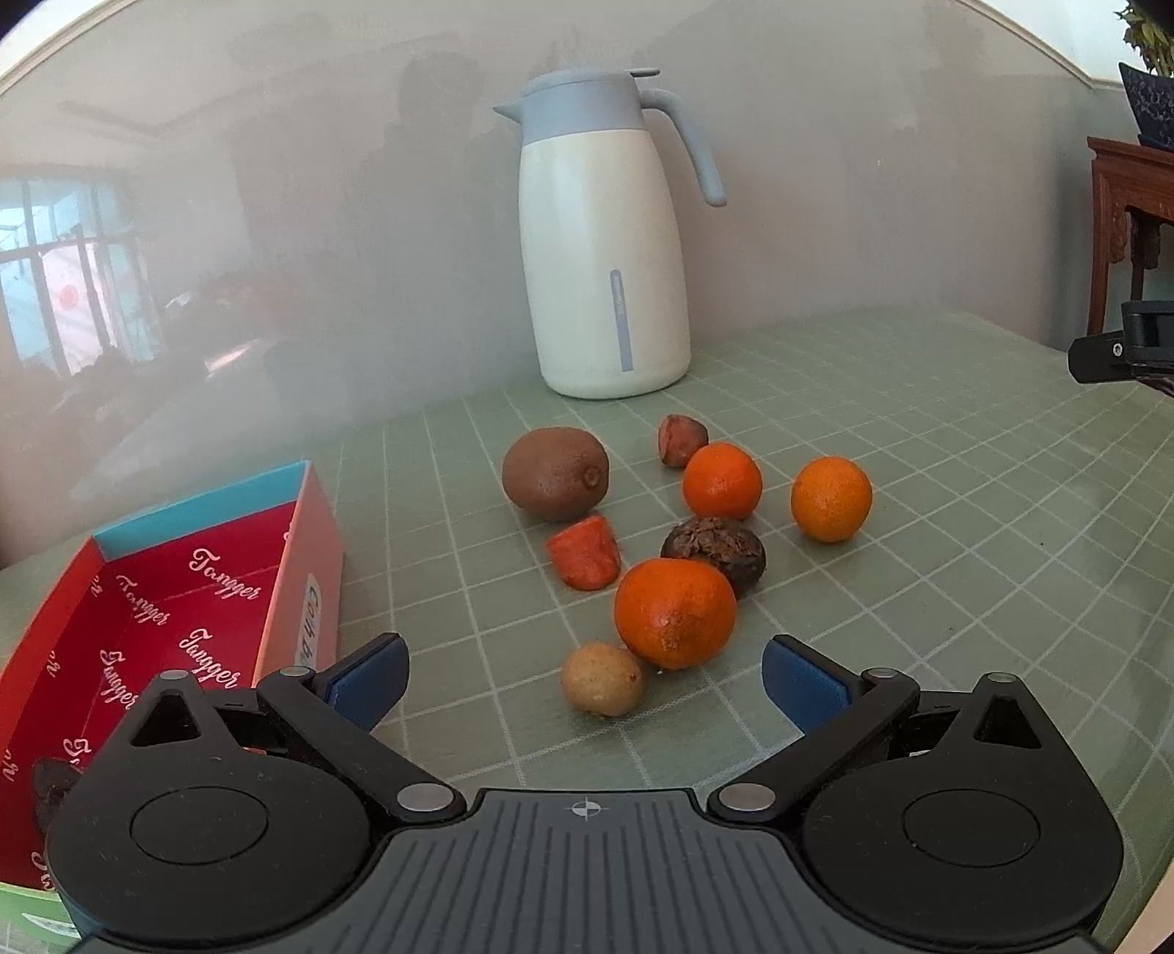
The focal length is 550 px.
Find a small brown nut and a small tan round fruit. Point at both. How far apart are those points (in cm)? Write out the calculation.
Small brown nut: pixel (682, 435), depth ≈ 29.7 cm
Small tan round fruit: pixel (601, 677), depth ≈ 16.7 cm
Gap in the image plane ≈ 10.5 cm
Depth gap = 29.7 − 16.7 = 13.0 cm
Total distance = √(gap in the image plane² + depth gap²) = √(10.5² + 13.0²) = 16.7 cm
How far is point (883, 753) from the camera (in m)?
0.075
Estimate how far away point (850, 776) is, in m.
0.061
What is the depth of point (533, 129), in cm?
33.1
